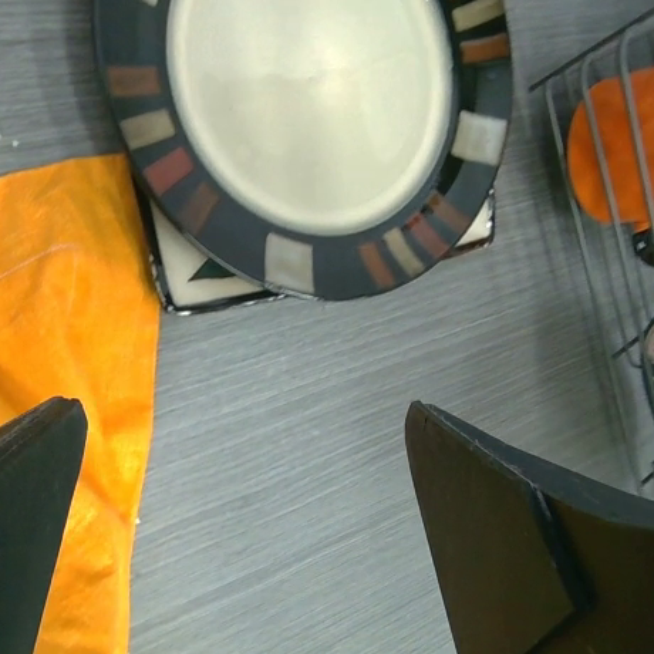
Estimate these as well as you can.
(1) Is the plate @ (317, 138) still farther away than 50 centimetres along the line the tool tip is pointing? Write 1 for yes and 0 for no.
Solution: 0
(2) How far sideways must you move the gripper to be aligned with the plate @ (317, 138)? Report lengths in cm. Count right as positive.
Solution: 3.6
